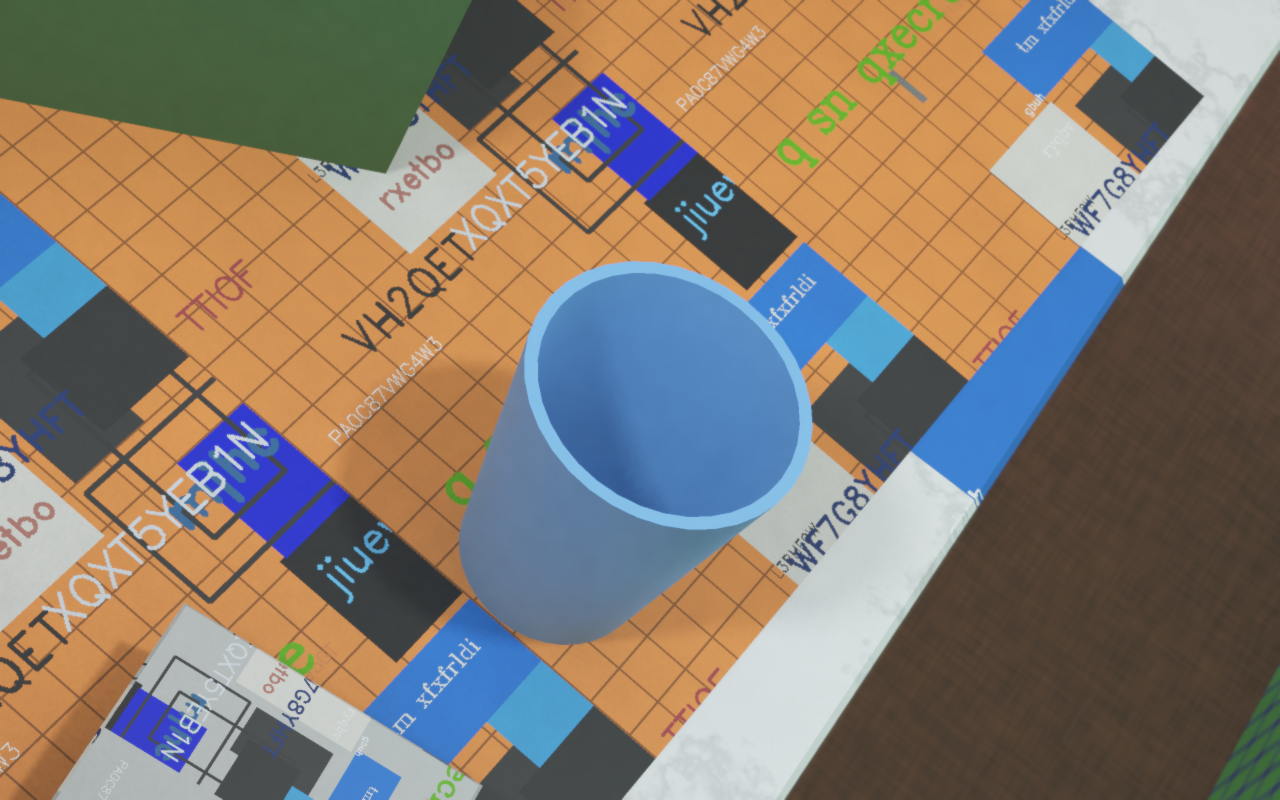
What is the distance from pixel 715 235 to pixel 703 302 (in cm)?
11.2

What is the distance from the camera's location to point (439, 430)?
677mm

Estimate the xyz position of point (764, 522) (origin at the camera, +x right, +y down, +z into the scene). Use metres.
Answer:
(0.031, 0.031, 0.697)

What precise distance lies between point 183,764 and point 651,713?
0.125 m

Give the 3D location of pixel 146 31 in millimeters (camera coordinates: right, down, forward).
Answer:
(-116, -87, 659)

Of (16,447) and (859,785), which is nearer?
(16,447)

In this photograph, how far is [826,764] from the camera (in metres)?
1.730

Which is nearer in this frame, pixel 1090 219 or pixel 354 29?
pixel 354 29

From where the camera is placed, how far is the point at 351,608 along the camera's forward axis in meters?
0.644

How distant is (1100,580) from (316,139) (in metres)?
1.258

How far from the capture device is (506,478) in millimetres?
616

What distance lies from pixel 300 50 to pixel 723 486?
0.146m

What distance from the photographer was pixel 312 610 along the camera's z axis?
2.100ft

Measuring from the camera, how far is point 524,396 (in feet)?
1.954

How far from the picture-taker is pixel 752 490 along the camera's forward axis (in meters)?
0.623

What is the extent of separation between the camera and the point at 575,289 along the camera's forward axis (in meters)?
0.611

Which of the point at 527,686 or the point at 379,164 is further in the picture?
the point at 379,164

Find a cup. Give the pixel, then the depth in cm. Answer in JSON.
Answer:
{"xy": [647, 430], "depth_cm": 66.0}
